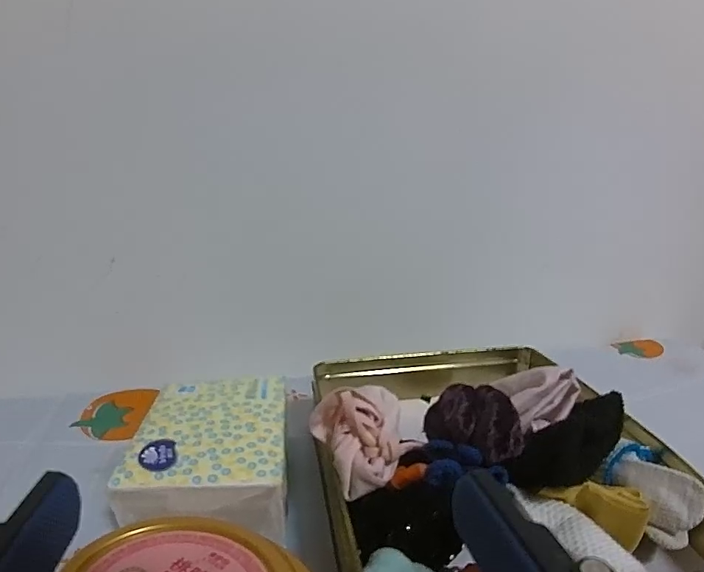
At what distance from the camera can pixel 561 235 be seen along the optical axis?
0.46 m

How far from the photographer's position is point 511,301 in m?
0.46

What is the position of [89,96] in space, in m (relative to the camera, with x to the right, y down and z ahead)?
(-0.212, -0.171, 0.315)

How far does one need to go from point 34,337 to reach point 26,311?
27mm

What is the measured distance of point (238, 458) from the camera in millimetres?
189

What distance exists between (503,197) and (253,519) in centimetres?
37.2

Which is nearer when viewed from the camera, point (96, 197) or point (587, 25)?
point (96, 197)

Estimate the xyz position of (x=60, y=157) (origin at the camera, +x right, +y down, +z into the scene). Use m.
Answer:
(-0.243, -0.120, 0.321)

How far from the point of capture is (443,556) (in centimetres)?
16.0

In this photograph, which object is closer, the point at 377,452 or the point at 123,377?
the point at 377,452

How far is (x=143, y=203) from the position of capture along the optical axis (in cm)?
35.2

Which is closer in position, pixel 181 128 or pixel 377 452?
pixel 377 452

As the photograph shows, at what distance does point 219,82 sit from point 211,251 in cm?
14.8

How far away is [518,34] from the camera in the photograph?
38.5 centimetres

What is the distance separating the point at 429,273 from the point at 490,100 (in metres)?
0.18

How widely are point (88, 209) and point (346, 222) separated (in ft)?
0.75

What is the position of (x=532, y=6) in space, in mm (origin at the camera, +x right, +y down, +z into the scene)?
(199, -291, 379)

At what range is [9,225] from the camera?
32.1cm

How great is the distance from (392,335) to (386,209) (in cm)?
12.1

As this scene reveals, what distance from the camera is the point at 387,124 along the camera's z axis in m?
0.38

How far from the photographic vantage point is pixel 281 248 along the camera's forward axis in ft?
1.28

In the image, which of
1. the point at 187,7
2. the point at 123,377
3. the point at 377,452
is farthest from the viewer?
the point at 123,377

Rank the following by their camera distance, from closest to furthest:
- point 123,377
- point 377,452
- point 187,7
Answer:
point 377,452, point 187,7, point 123,377
